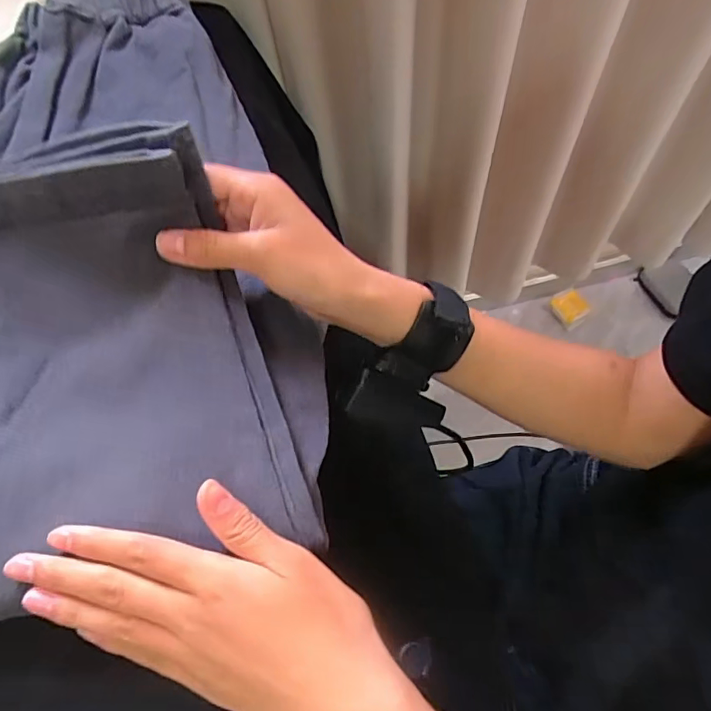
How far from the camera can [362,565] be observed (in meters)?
0.373

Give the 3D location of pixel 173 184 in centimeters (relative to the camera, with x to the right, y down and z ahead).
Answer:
(-8.8, -8.1, 25.3)

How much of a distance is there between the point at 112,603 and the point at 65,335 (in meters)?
0.137

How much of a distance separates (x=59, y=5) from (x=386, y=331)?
1.072ft

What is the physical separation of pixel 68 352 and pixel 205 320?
7.2cm

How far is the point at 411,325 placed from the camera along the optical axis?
292 millimetres

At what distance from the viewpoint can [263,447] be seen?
24.1cm

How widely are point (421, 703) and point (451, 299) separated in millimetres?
198

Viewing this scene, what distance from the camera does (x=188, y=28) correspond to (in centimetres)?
38.5

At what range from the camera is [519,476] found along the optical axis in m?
0.436

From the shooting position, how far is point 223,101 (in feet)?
1.241

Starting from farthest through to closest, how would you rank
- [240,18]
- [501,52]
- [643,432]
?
[501,52] → [240,18] → [643,432]

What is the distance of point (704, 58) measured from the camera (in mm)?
685

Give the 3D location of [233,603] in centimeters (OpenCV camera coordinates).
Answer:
(-4.9, 9.9, 19.4)

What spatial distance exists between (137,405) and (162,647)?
0.363 ft

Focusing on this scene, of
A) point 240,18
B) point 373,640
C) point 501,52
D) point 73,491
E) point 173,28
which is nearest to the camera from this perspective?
point 373,640

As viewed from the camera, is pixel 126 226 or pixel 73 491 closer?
pixel 73 491

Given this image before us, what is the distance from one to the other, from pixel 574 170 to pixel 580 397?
63.7 cm

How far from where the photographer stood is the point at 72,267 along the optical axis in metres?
0.265

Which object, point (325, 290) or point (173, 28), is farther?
point (173, 28)

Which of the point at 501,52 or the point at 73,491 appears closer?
the point at 73,491

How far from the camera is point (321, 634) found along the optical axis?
0.188m

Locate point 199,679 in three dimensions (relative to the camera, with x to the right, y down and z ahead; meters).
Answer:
(-0.065, 0.134, 0.198)
